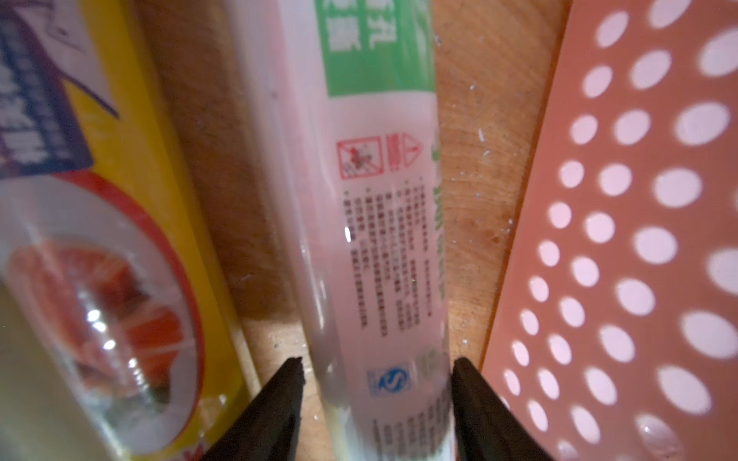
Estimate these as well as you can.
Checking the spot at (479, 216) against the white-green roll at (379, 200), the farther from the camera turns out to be the spot at (479, 216).
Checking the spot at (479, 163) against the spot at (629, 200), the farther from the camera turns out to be the spot at (479, 163).
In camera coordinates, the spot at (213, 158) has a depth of 0.089 meters.
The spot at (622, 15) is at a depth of 0.083 meters.
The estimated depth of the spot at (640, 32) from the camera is 0.078 meters.
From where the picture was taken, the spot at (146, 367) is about 0.065 meters away.
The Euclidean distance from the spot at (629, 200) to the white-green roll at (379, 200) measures 0.080 meters.
